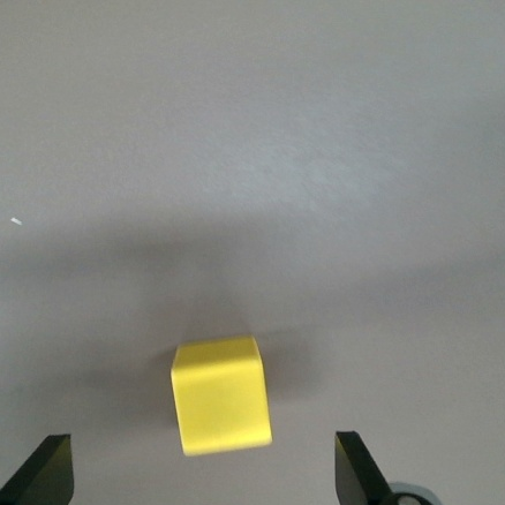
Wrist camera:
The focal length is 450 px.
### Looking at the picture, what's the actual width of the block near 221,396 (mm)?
The block near 221,396 is roughly 51 mm across.

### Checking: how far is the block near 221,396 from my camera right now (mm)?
In this image, the depth of the block near 221,396 is roughly 245 mm.

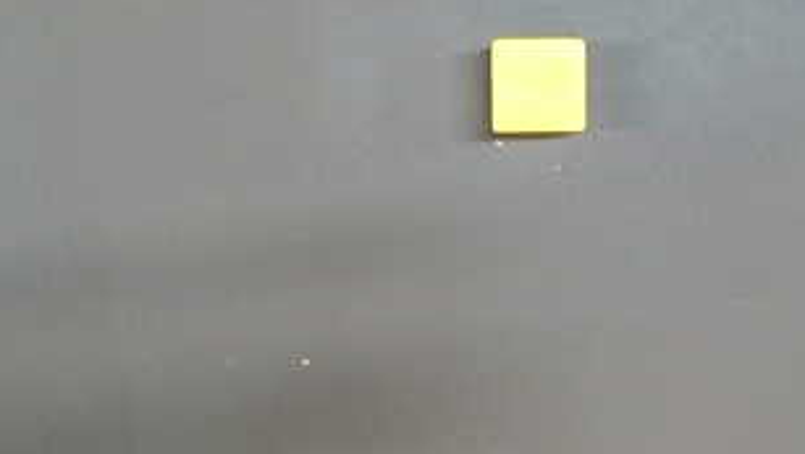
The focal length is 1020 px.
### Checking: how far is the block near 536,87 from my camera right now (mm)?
In this image, the depth of the block near 536,87 is roughly 539 mm.

